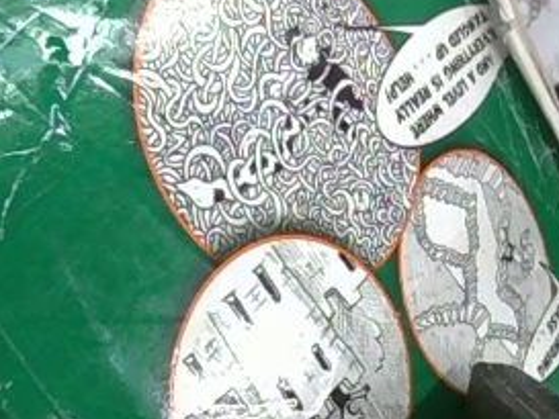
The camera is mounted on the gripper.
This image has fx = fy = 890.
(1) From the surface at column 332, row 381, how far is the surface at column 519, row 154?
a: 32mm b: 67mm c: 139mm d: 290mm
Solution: b
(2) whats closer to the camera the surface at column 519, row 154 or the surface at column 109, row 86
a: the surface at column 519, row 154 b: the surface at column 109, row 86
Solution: b
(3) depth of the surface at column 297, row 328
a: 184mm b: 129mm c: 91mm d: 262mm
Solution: b
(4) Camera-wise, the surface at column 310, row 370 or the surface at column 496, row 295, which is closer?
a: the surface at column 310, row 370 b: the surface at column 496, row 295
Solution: a
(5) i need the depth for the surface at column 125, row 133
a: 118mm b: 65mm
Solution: a
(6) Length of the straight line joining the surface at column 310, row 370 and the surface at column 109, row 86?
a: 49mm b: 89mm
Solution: a
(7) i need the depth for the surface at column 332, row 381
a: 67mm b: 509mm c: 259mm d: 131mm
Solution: d
